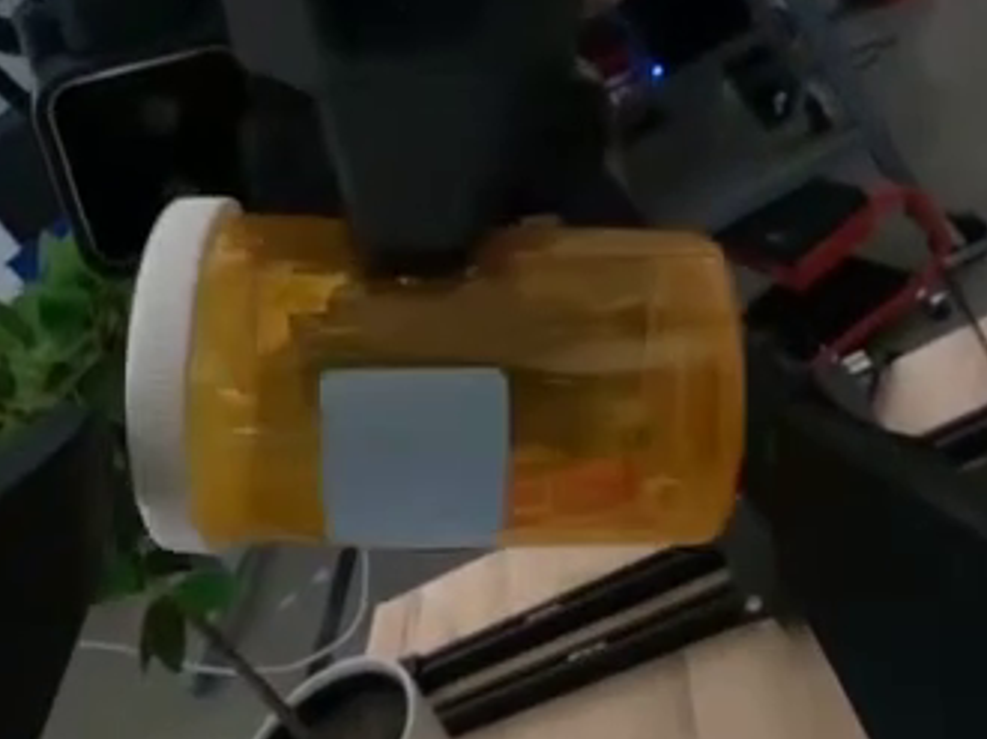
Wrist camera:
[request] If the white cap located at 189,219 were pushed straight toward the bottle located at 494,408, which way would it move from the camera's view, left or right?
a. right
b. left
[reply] a. right
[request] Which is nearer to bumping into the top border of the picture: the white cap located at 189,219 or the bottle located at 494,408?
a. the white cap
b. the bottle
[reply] a. the white cap
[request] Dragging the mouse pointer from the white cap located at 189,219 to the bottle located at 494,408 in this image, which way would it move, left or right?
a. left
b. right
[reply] b. right
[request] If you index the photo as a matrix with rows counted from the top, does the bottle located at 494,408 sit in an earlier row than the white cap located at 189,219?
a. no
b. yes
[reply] a. no
